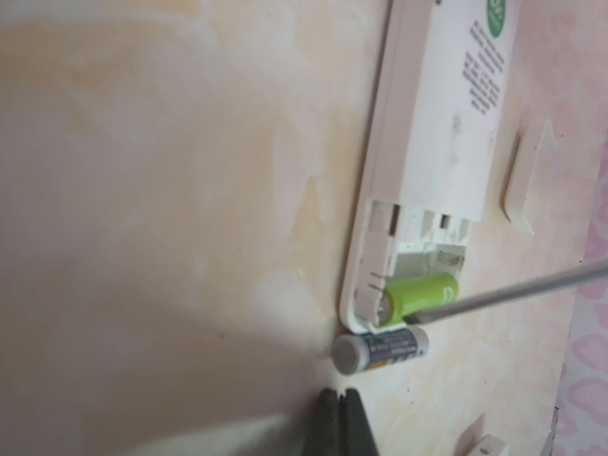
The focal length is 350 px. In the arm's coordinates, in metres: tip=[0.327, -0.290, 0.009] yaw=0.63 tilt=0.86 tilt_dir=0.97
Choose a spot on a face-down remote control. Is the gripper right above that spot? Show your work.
Face-down remote control: at (443, 89)
Going straight down, the gripper lands at: (319, 402)
Gap right in the picture ≈ 0.028 m
Gap up in the picture ≈ 0.080 m
Picture right, in the arm's axes = (cos(yaw), sin(yaw)) = (cos(0.63), sin(0.63)) = (0.808, 0.589)
Picture up, in the arm's axes = (-sin(yaw), cos(yaw)) = (-0.589, 0.808)
Move = gap right × picture right + gap up × picture up = 0.028 × (0.808, 0.589) + 0.080 × (-0.589, 0.808) = (-0.024, 0.081) m
Goal = tip + move = (0.327, -0.290) + (-0.024, 0.081) = (0.303, -0.209) m
Distance to move = √((-0.024)² + 0.081²) = 0.084 m
Lined up (within 0.02 m)? 0.084 ≥ 0.02, so no
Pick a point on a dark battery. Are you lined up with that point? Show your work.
Dark battery: at (381, 349)
Going straight down, the gripper lands at: (319, 402)
Gap right in the picture ≈ 0.013 m
Gap up in the picture ≈ 0.014 m
Picture right, in the arm's axes = (cos(yaw), sin(yaw)) = (cos(0.63), sin(0.63)) = (0.808, 0.589)
Picture up, in the arm's axes = (-sin(yaw), cos(yaw)) = (-0.589, 0.808)
Move = gap right × picture right + gap up × picture up = 0.013 × (0.808, 0.589) + 0.014 × (-0.589, 0.808) = (0.002, 0.019) m
Goal = tip + move = (0.327, -0.290) + (0.002, 0.019) = (0.329, -0.271) m
Distance to move = √(0.002² + 0.019²) = 0.019 m
Lined up (within 0.02 m)? 0.019 < 0.02, so yes
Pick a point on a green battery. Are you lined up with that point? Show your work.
Green battery: at (422, 295)
Going straight down, the gripper lands at: (319, 402)
Gap right in the picture ≈ 0.027 m
Gap up in the picture ≈ 0.025 m
Picture right, in the arm's axes = (cos(yaw), sin(yaw)) = (cos(0.63), sin(0.63)) = (0.808, 0.589)
Picture up, in the arm's axes = (-sin(yaw), cos(yaw)) = (-0.589, 0.808)
Move = gap right × picture right + gap up × picture up = 0.027 × (0.808, 0.589) + 0.025 × (-0.589, 0.808) = (0.007, 0.036) m
Goal = tip + move = (0.327, -0.290) + (0.007, 0.036) = (0.334, -0.254) m
Distance to move = √(0.007² + 0.036²) = 0.037 m
Lined up (within 0.02 m)? 0.037 ≥ 0.02, so no
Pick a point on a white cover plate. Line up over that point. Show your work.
White cover plate: at (523, 181)
Going straight down, the gripper lands at: (319, 402)
Gap right in the picture ≈ 0.142 m
Gap up in the picture ≈ 0.046 m
Picture right, in the arm's axes = (cos(yaw), sin(yaw)) = (cos(0.63), sin(0.63)) = (0.808, 0.589)
Picture up, in the arm's axes = (-sin(yaw), cos(yaw)) = (-0.589, 0.808)
Move = gap right × picture right + gap up × picture up = 0.142 × (0.808, 0.589) + 0.046 × (-0.589, 0.808) = (0.088, 0.121) m
Goal = tip + move = (0.327, -0.290) + (0.088, 0.121) = (0.415, -0.169) m
Distance to move = √(0.088² + 0.121²) = 0.150 m
Lined up before moving (within 0.02 m)? 0.150 ≥ 0.02, so no
